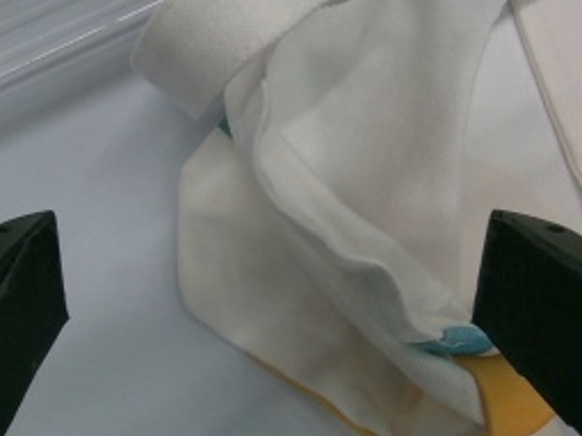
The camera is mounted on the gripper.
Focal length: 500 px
1. So how far away from us is the spot at (300, 71) in this picture in inches? Tell me briefly.
Around 7.3 inches.
2. Tell me how far it is between the spot at (300, 71) and the spot at (530, 396). I need it in inches. Tell me briefly.
roughly 5.0 inches
3. What depth would a depth sensor at the camera report for the spot at (530, 396) in inches? Tell me briefly.
Close to 5.9 inches.
4. Need depth of the spot at (35, 176) from the camera. I need it in inches. Tell me briefly.
It's 6.9 inches away.
5. Estimate the camera's range to the spot at (567, 293). I need it in inches. Tell me briefly.
3.2 inches, roughly.
